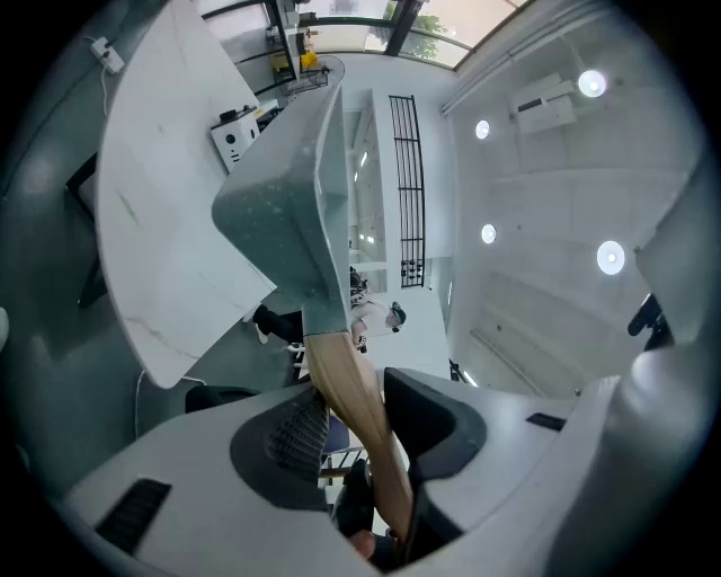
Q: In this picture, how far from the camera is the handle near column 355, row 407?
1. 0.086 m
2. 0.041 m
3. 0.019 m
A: 1.
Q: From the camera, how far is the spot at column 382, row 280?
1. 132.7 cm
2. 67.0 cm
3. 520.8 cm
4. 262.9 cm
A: 3.
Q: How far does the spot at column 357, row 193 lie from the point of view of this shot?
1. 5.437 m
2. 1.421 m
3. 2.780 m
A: 1.
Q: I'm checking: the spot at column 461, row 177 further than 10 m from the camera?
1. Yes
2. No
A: 2.
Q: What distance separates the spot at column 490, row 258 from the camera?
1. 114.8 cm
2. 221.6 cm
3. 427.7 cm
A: 3.
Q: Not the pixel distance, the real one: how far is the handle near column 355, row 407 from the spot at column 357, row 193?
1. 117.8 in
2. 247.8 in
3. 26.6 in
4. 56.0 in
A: 2.
